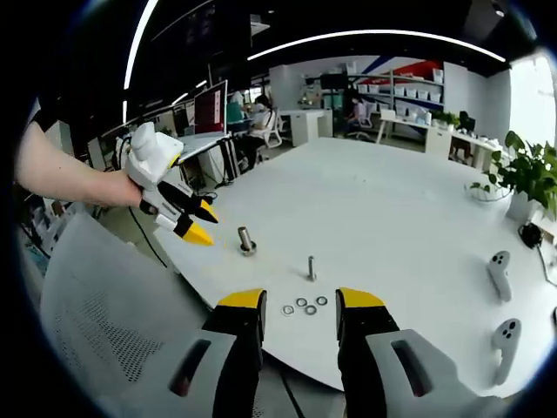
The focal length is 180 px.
Question: What's the 3D distance pixel (x=354, y=71) to pixel (x=398, y=198)? Roughly is fine. Tell me briefly.
Answer: Straight line: 631 cm.

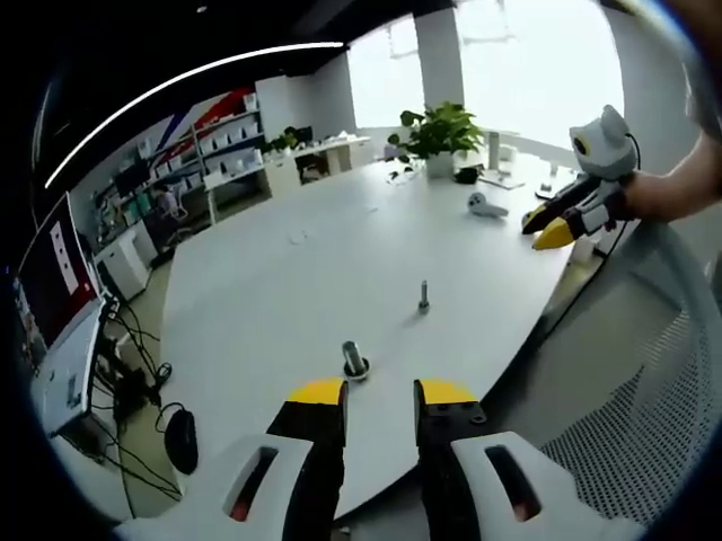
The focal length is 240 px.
Question: What's the 3D distance pixel (x=508, y=131) to pixel (x=426, y=411)? Roughly is fine. Tell me briefly.
Answer: Straight line: 292 cm.

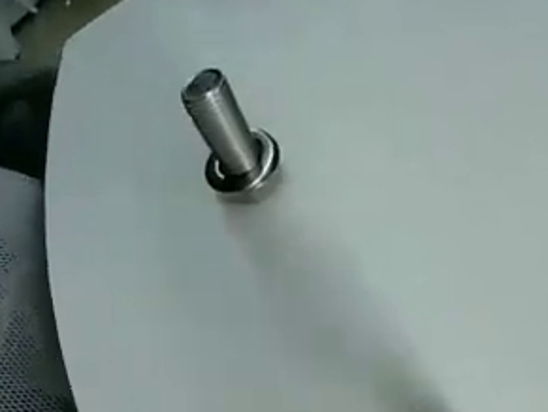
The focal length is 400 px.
Question: What's the 3D distance pixel (x=460, y=204) to pixel (x=392, y=10)? Roughly is fine. Tell me briefly.
Answer: Straight line: 16 cm.

